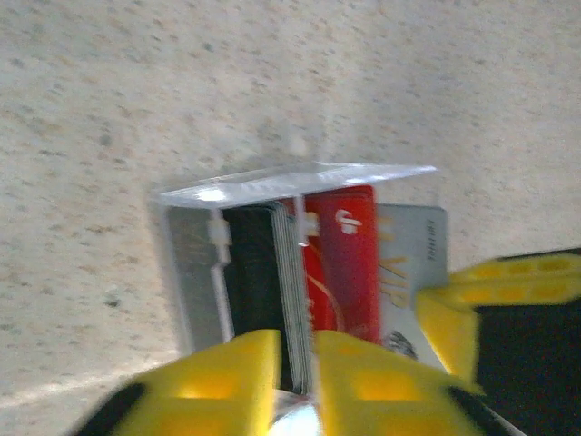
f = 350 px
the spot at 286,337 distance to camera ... 151 millimetres
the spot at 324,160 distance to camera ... 206 millimetres
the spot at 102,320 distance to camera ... 162 millimetres
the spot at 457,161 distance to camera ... 265 millimetres
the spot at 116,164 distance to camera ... 153 millimetres
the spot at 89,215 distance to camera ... 152 millimetres
